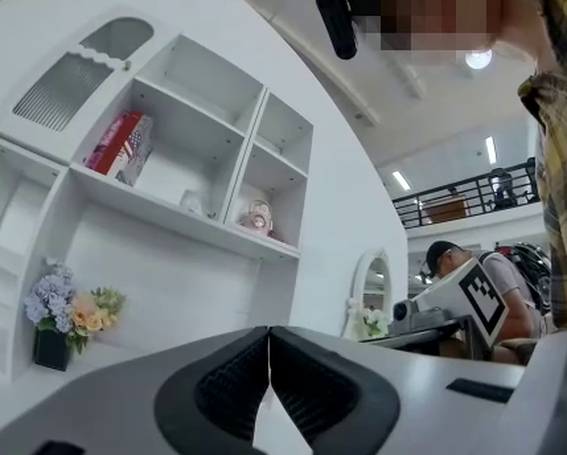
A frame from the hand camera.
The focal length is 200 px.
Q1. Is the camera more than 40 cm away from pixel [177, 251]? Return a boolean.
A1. True

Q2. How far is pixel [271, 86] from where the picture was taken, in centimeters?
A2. 114.6 cm

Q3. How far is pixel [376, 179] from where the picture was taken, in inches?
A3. 75.7 in

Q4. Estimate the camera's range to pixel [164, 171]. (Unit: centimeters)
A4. 65.5 cm

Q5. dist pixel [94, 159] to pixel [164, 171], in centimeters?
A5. 28.1 cm

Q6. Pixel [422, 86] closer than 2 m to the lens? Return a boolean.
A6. False

